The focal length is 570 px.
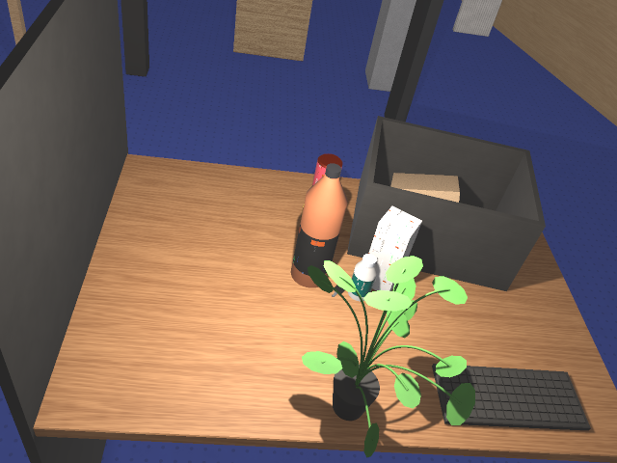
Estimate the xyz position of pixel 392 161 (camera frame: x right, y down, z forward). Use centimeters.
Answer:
(22.8, -18.9, 154.6)

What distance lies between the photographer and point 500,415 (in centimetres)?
112.1

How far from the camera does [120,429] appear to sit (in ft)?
3.278

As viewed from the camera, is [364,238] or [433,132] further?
[433,132]

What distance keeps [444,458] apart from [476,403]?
73.2 centimetres

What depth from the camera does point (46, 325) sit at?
3.276 ft

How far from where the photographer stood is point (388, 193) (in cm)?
126.2

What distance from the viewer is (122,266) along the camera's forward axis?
1.266 meters

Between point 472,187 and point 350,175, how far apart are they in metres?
1.224

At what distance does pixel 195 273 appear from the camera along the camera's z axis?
50.57 inches

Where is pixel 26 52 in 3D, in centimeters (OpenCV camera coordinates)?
(-39.3, -24.9, 79.7)

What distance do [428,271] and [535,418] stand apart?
1.350 ft

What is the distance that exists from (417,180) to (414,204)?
0.222m

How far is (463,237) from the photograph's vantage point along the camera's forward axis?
1.309 metres

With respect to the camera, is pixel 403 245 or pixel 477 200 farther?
pixel 477 200

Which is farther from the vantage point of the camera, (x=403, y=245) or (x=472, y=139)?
(x=472, y=139)

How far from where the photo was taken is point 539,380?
1196 mm
